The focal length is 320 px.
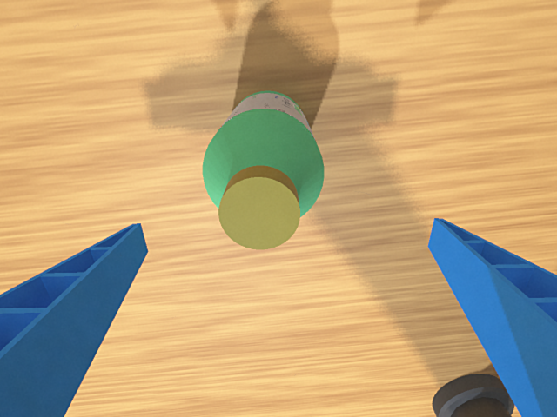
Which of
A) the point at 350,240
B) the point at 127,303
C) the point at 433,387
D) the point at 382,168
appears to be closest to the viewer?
the point at 382,168

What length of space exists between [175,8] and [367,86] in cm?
13.9

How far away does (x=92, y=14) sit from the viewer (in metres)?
0.211

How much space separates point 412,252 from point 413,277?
0.030 meters

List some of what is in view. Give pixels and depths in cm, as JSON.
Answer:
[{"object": "bottle", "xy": [260, 187], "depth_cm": 11.3}]

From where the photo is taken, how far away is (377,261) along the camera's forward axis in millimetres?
296

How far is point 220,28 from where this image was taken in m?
0.214

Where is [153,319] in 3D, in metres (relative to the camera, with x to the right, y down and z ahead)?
(-0.124, 0.111, 0.325)

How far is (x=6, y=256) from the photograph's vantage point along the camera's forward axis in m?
0.292

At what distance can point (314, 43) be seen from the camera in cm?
21.8

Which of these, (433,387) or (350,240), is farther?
(433,387)

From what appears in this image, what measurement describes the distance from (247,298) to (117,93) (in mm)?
206

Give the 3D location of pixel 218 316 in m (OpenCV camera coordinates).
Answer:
(-0.060, 0.109, 0.324)

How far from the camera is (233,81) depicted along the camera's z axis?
22.8 centimetres

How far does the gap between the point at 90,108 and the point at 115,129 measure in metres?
0.021

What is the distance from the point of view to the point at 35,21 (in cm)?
21.3

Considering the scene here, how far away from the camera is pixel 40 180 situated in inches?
10.27
